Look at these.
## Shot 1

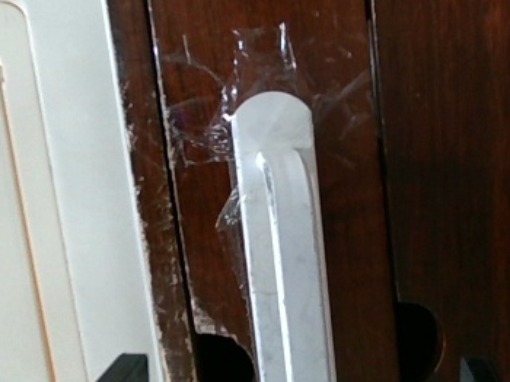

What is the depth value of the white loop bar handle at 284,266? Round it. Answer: about 19 centimeters
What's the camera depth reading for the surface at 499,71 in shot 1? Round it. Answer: about 22 centimeters
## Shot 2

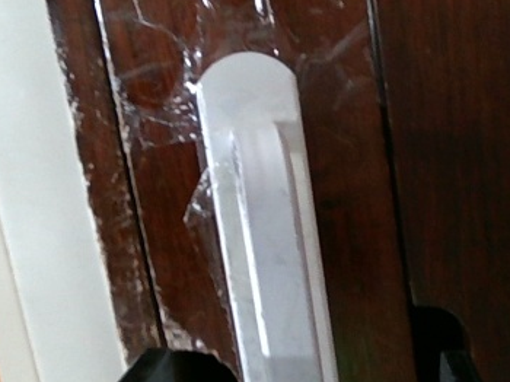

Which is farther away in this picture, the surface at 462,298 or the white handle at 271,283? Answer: the surface at 462,298
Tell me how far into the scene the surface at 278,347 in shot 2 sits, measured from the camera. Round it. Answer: about 15 centimeters
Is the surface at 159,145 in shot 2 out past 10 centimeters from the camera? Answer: yes
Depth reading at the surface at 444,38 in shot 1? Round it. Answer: about 21 centimeters
